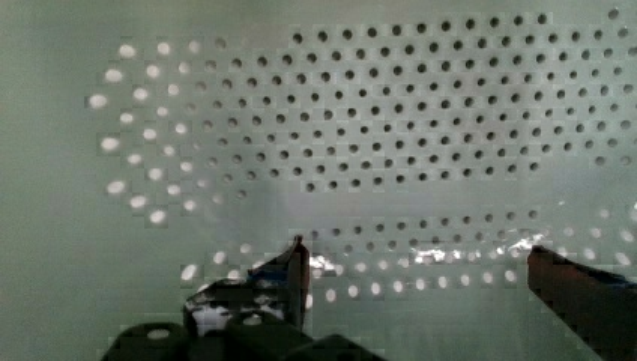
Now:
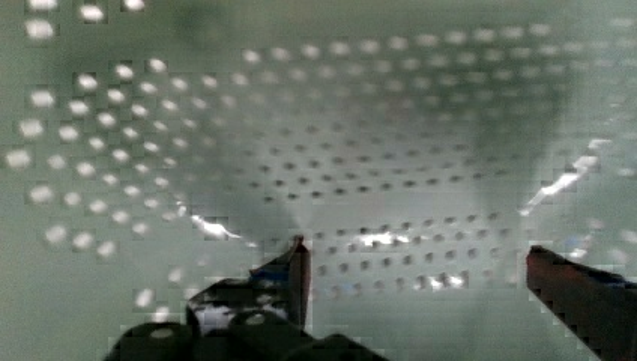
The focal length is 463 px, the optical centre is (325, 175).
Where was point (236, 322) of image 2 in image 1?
on the gripper
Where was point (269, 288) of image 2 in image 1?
on the gripper
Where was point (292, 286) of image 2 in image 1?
on the gripper
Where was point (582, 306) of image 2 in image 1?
on the gripper
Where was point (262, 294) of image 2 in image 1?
on the gripper
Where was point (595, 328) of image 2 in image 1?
on the gripper
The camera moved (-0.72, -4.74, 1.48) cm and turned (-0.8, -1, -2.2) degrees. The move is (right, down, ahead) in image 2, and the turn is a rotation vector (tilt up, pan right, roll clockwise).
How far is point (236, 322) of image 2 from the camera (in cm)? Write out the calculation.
Same point in image 1: it moves with the camera, so can't triangulate
Estimated depth ≈ 10.3 cm
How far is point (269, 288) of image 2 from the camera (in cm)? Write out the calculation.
Same point in image 1: it moves with the camera, so can't triangulate
Estimated depth ≈ 12.2 cm
